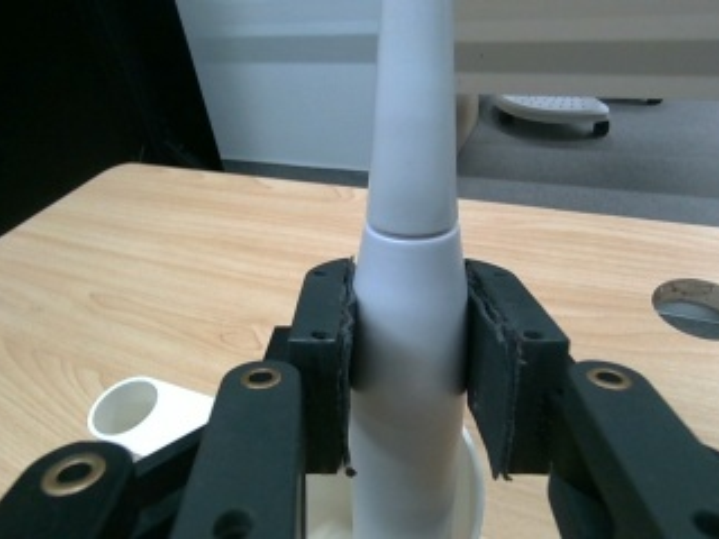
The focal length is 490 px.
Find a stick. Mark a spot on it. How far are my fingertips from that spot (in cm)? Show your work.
Where the fingertips would meet: at (404, 297), depth ≈ 11.2 cm
Stick: at (407, 326), depth ≈ 8.6 cm
Ahead = object depth - fingertip depth = 8.6 - 11.2 = -2.6 cm
Right of the fingertips ≈ -0.1 cm
Down from the fingertips ≈ 0.4 cm
Total distance = √(ahead² + right² + down²) = √((-2.6)² + (-0.1)² + 0.4²) = 2.6 cm
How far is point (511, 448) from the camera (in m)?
0.077
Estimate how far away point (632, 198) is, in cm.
134.4
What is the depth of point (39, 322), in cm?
33.9
